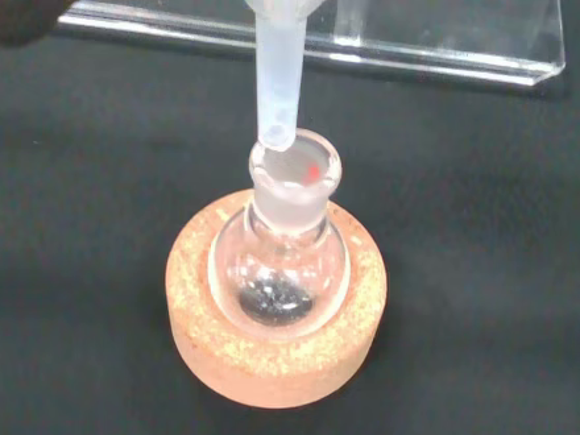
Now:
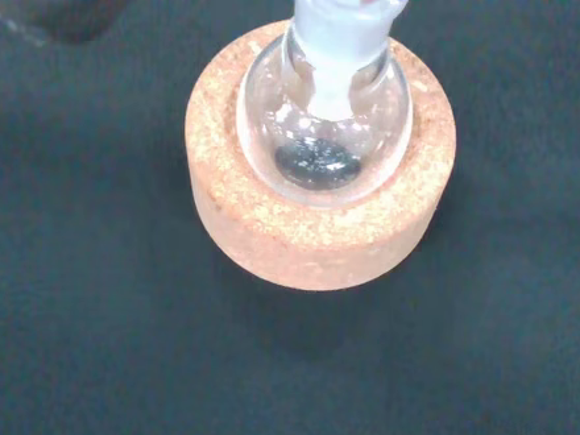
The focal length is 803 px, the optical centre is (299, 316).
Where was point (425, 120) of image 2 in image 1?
[360, 268]
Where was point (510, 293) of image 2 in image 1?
[438, 405]
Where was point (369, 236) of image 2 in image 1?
[319, 365]
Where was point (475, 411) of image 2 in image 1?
out of view
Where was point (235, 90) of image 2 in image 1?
[206, 249]
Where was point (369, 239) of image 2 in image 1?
[319, 367]
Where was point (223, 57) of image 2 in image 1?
[196, 222]
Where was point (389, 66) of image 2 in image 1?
[329, 227]
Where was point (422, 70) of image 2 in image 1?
[357, 227]
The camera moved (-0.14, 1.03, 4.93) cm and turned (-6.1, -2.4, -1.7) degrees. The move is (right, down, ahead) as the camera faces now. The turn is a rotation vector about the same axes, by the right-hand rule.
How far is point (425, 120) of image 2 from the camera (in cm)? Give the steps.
Same point in image 1: (360, 268)
Lens distortion: small
Without the rotation = (360, 268) rotated by (6.1, 2.4, 1.7) degrees = (398, 183)
Shift in y = 183 - 120 = 63 px
Pixels from centre = 183 - 316 = -133 px
Depth = (focal length * move down - pixels from centre * move ahead) / shift = (803 * 1.03 - (-133) * 4.93) / 63 = (827.09 - (-655.69)) / 63 = 1482.78 / 63 = 23.5 cm
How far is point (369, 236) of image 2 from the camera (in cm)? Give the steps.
Same point in image 1: (319, 365)
Lens distortion: small
Without the rotation = (319, 365) rotated by (6.1, 2.4, 1.7) degrees = (353, 281)
Shift in y = 281 - 236 = 45 px
Pixels from centre = 281 - 316 = -35 px
Depth = (focal length * move down - pixels from centre * move ahead) / shift = (803 * 1.03 - (-35) * 4.93) / 45 = (827.09 - (-172.55)) / 45 = 999.64 / 45 = 22.2 cm
